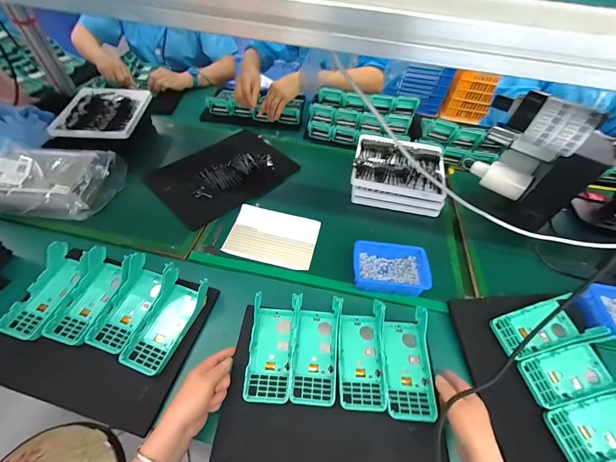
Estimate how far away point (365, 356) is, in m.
0.45
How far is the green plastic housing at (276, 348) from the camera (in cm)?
47.8
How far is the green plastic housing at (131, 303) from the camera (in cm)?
51.0
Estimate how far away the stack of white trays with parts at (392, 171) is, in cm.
74.3
